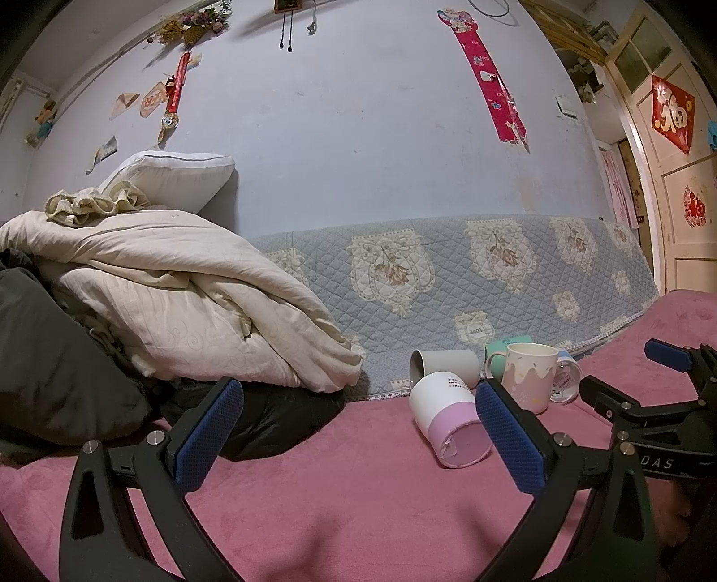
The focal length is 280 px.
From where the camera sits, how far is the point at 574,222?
624 mm

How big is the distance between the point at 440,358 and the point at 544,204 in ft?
2.21

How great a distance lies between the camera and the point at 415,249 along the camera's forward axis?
0.62m

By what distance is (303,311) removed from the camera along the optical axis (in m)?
0.41

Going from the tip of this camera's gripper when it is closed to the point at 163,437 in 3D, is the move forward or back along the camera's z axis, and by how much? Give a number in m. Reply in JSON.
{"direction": "back", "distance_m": 0.070}

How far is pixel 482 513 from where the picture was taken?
0.522 ft

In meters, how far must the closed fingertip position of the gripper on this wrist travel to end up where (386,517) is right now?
0.15

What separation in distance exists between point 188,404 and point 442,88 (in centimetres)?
103.3

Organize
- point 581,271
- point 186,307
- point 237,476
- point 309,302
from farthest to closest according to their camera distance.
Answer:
point 581,271
point 309,302
point 186,307
point 237,476

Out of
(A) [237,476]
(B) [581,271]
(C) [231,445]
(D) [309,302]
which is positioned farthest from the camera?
(B) [581,271]

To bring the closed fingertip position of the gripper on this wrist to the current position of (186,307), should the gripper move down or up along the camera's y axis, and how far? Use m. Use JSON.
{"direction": "up", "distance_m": 0.025}

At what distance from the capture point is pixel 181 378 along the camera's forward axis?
0.862ft

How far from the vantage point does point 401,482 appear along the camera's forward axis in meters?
0.22

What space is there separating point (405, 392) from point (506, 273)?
0.38 metres

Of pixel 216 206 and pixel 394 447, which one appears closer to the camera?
pixel 394 447

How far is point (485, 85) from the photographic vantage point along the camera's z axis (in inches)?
26.32

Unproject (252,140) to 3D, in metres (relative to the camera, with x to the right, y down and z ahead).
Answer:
(-0.319, -0.484, 0.698)

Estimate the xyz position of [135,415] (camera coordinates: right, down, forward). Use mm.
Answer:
(-265, 139, 227)

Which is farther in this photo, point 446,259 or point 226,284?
point 446,259

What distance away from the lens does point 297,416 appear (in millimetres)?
323

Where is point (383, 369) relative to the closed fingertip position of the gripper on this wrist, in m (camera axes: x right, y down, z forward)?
(0.054, 0.105, 0.403)

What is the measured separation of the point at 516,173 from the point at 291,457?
0.92m

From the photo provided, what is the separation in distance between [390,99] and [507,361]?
0.79 metres

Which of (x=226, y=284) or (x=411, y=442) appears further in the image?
(x=226, y=284)

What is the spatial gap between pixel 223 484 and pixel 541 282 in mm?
754

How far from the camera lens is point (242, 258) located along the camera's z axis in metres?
0.36

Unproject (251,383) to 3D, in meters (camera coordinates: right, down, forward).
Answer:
(-0.127, 0.102, 0.305)
